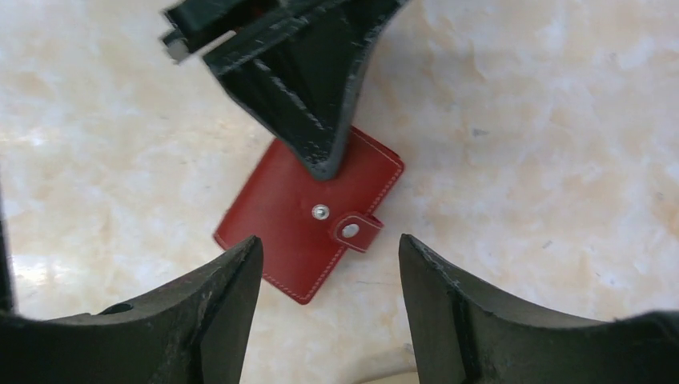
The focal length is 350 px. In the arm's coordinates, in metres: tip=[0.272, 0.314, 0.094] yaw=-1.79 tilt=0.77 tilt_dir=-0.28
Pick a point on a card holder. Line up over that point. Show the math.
Card holder: pixel (281, 216)
Where the gripper would land: (326, 219)
Offset right in the image ≈ -0.027 m
Offset up in the image ≈ 0.001 m
Image right, in the arm's axes = (cos(yaw), sin(yaw)) = (cos(-1.79), sin(-1.79)) = (-0.217, -0.976)
Image up, in the arm's axes = (-sin(yaw), cos(yaw)) = (0.976, -0.217)
Move = offset right × image right + offset up × image up = -0.027 × (-0.217, -0.976) + 0.001 × (0.976, -0.217) = (0.007, 0.026) m
Target = tip + move = (0.272, 0.314) + (0.007, 0.026) = (0.279, 0.340) m
Length of the move = √(0.007² + 0.026²) = 0.027 m
Lined up to begin with (within 0.02 m)? 0.027 ≥ 0.02, so no
